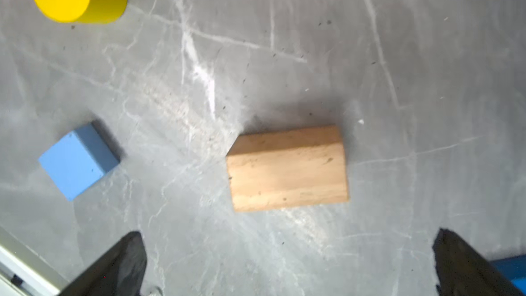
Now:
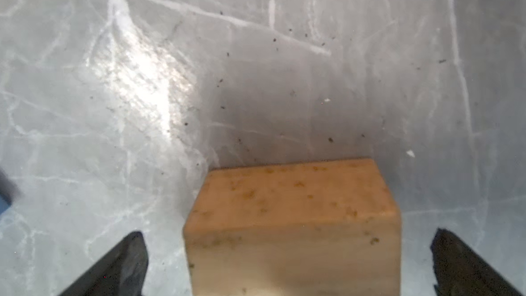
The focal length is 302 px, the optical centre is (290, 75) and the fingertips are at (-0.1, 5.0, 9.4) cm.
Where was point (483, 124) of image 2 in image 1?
[404, 100]
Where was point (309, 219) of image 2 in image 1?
[293, 148]
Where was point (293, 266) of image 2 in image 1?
[286, 176]
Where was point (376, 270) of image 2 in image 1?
[333, 178]
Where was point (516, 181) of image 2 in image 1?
[432, 138]
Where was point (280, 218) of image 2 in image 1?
[278, 150]
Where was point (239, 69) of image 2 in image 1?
[254, 73]
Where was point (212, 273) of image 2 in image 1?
[241, 182]
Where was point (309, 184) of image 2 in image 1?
[295, 136]
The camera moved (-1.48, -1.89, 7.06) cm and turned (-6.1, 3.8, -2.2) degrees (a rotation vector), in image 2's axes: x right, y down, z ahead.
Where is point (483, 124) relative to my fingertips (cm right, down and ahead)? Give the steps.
In image 1: (404, 100)
Lens distortion: small
Corrected for the turn = (404, 100) rotated by (6.1, -3.8, 2.2) degrees = (381, 71)
Disparity in x = 381 − 483 = -102 px
Pixels from centre = 381 − 290 = 91 px
Depth = (focal length × move right − pixels from centre × move ahead) ÷ disparity = (302 × (-1.48) − 91 × 7.06) ÷ (-102) = (-446.96 − 642.46) ÷ (-102) = -1089.42 ÷ (-102) = 10.7 cm
Right of the camera = (x − centre x) × depth ÷ focal length = (483 − 290) × 10.7 ÷ 302 = 6.8 cm
Down from the camera = (y − centre y) × depth ÷ focal length = (124 − 75) × 10.7 ÷ 302 = 1.7 cm
Offset = (right, down, depth) − fingertips = (6.8, 1.7, 10.7) − (-0.1, 5.0, 9.4) = (6.9, -3.3, 1.3) cm
Between the fingers? no
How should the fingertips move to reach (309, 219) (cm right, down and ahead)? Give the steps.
In image 1: (293, 148)
Lens distortion: small
Corrected for the turn = (293, 148) rotated by (6.1, -3.8, 2.2) degrees = (271, 114)
Disparity in y = 114 − 219 = -105 px
Pixels from centre = 114 − 75 = 39 px
Depth = (focal length × move down − pixels from centre × move ahead) ÷ disparity = (302 × (-1.89) − 39 × 7.06) ÷ (-105) = (-570.78 − 275.34) ÷ (-105) = -846.12 ÷ (-105) = 8.1 cm
Right of the camera ≈ 0.5 cm
Down from the camera ≈ 3.6 cm
Offset = (right, down, depth) − fingertips = (0.5, 3.6, 8.1) − (-0.1, 5.0, 9.4) = (0.6, -1.4, -1.3) cm
Between the fingers? no
